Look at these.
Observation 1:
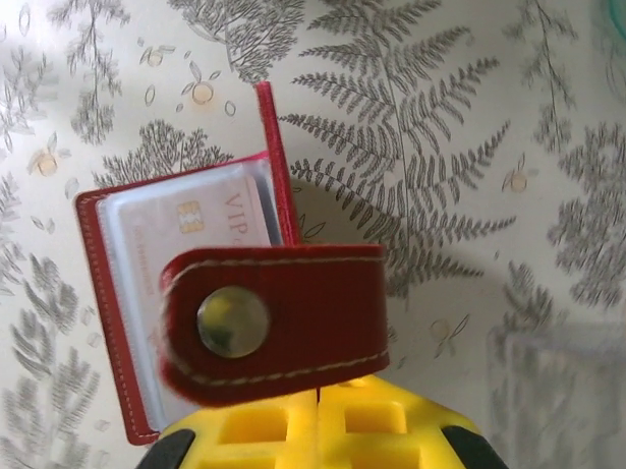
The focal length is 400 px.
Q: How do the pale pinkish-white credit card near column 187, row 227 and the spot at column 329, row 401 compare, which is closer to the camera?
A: the spot at column 329, row 401
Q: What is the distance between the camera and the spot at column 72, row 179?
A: 6.6 inches
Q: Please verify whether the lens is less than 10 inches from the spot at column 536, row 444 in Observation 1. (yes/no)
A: yes
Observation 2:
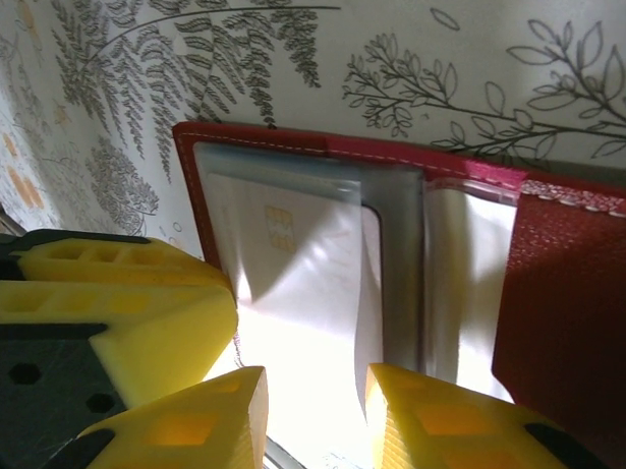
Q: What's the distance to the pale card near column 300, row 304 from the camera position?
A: 4.3 inches
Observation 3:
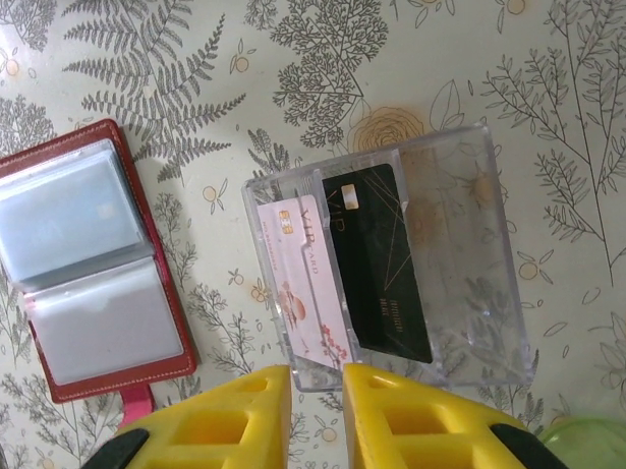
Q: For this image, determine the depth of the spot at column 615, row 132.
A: 7.6 inches
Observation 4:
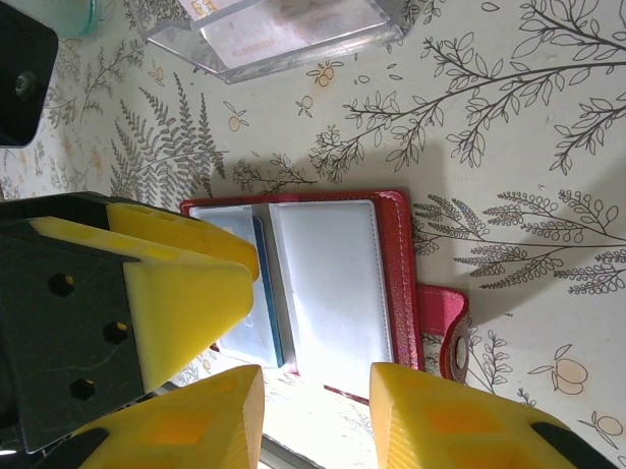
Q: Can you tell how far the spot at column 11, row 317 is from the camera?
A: 3.7 inches
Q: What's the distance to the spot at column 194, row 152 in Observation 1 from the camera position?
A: 6.7 inches
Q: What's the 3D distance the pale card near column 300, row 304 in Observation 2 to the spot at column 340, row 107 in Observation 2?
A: 2.1 inches
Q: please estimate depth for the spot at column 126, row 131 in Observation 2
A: 6.2 inches
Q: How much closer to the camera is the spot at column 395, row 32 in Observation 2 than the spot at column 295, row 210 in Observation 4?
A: 4.7 inches
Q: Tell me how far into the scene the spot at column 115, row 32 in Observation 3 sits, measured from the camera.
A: 8.8 inches
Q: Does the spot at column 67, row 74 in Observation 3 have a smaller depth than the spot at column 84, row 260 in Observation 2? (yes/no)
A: no
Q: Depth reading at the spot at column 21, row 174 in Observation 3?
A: 9.3 inches
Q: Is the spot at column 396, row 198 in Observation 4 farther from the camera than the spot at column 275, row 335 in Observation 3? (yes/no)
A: no
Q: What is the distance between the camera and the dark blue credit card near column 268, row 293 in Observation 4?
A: 8.4 inches
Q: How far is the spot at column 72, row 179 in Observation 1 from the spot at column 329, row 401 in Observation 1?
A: 6.0 inches
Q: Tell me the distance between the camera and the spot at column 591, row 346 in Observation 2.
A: 2.6 inches
